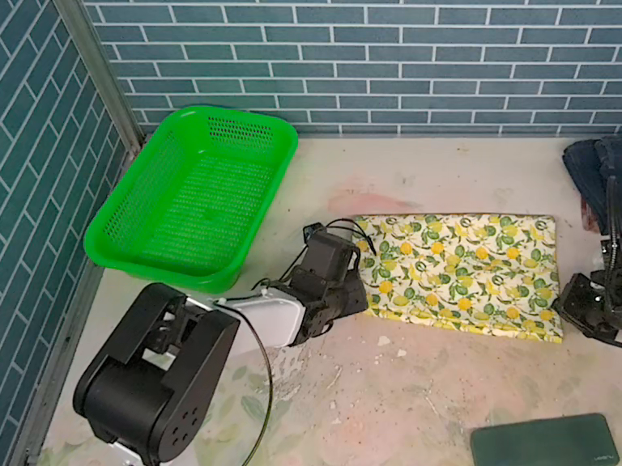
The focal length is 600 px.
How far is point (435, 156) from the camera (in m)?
1.21
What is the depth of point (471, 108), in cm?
123.0
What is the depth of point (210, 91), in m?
1.20
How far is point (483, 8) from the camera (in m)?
1.05
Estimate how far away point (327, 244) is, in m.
0.78
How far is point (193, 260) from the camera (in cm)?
104.4
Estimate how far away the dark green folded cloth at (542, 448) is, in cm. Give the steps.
Opposite edges: (472, 459), (613, 438)
Actual size ≈ 20.3 cm
Size in the image = √((613 - 472)² + (459 - 438)²) = 143 px
Depth = focal length × actual size / size in the image = 600 × 20.3 / 143 = 85.2 cm
